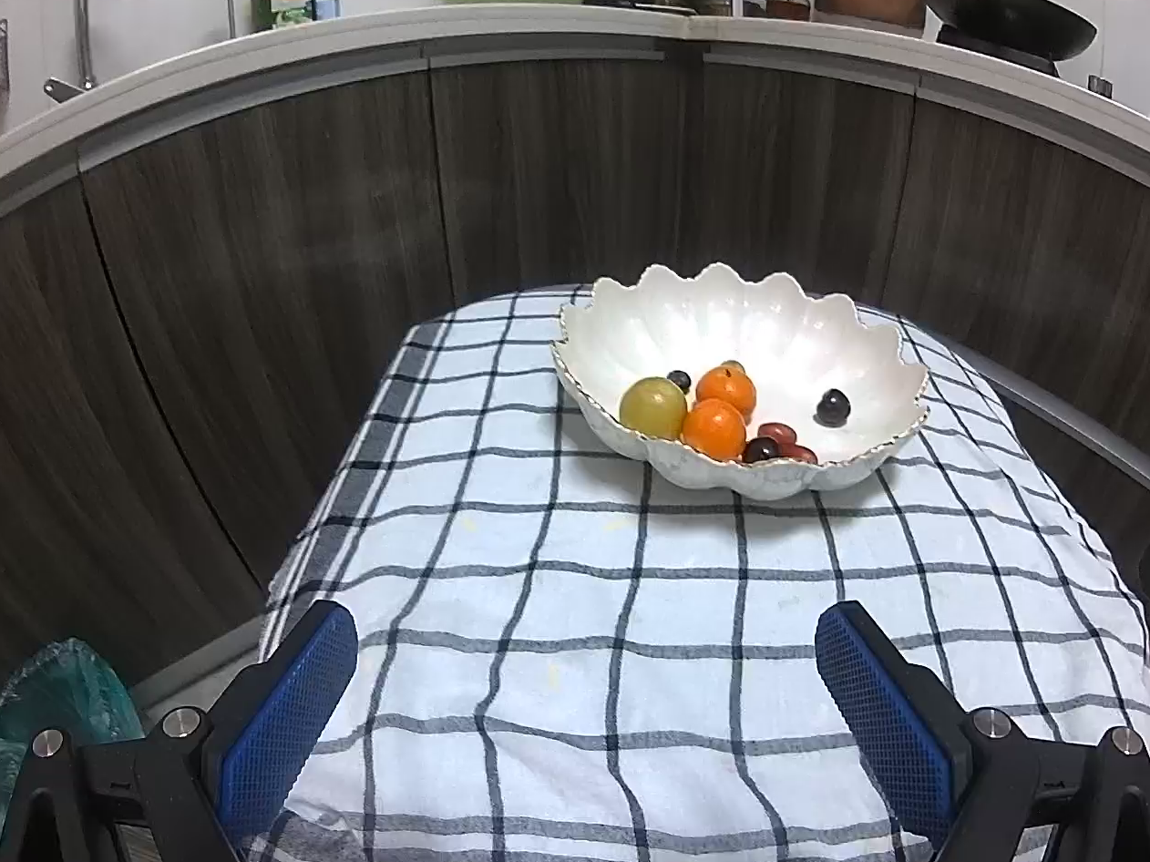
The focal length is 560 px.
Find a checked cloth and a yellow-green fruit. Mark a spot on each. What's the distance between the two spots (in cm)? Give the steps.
Checked cloth: pixel (593, 647), depth ≈ 27.2 cm
Yellow-green fruit: pixel (654, 408), depth ≈ 36.6 cm
Gap in the image plane ≈ 13.3 cm
Depth gap = 36.6 - 27.2 = 9.4 cm
Total distance = √(gap in the image plane² + depth gap²) = √(13.3² + 9.4²) = 16.3 cm
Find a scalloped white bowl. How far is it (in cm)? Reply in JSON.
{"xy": [775, 337], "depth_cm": 48.5}
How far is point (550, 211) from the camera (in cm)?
73.4
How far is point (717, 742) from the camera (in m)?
0.230
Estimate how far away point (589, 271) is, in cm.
83.9
